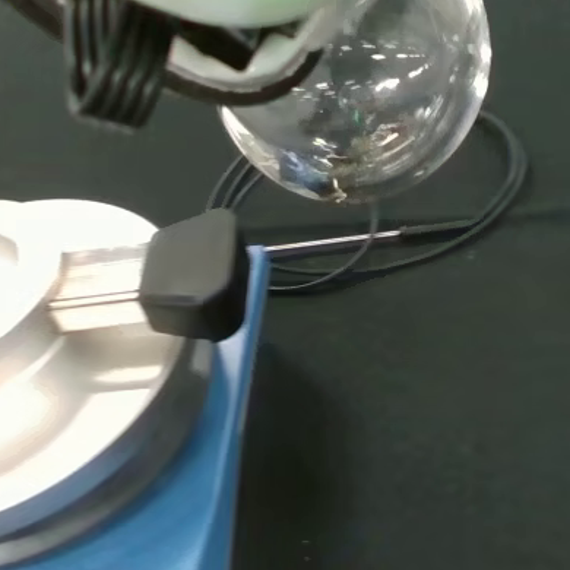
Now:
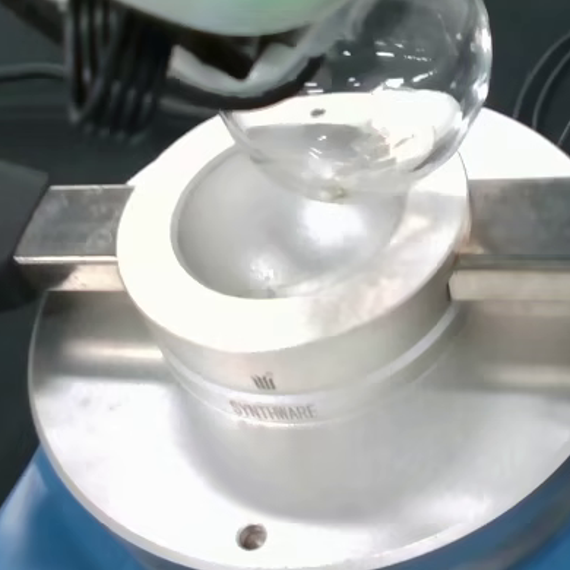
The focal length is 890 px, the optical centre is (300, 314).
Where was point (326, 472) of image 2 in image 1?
out of view
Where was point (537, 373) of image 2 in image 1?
[122, 374]
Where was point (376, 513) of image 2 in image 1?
[6, 476]
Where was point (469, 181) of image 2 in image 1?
[64, 253]
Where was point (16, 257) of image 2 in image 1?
out of view
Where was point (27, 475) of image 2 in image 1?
out of view
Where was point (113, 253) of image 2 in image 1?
out of view
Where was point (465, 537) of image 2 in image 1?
[62, 481]
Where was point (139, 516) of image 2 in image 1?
out of view
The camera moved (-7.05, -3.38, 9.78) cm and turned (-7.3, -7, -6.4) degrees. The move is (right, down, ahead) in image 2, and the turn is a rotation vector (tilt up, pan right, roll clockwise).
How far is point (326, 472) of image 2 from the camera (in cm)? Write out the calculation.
In image 1: out of view, so can't triangulate
Depth by eye ≈ 18.3 cm
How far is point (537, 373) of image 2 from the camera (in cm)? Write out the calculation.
In image 1: (122, 374)
Lens distortion: small
Corrected for the turn = (122, 374) rotated by (7.3, 7, 6.4) degrees = (234, 247)
Shift in x = 234 − 537 = -303 px
Pixels from centre = 234 − 300 = -66 px
Depth = (focal length × move right − pixels from centre × move ahead) / shift = (890 × (-7.05) − (-66) × 9.78) / (-303) = (-6274.5 − (-645.48)) / (-303) = -5629.02 / (-303) = 18.6 cm
